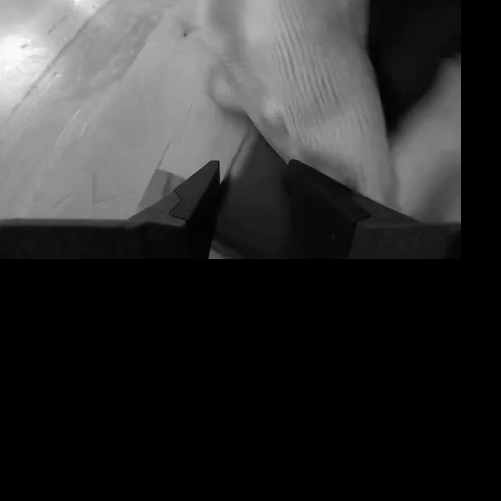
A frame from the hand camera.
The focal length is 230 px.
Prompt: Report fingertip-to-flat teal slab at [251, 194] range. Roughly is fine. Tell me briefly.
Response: About 16 mm.

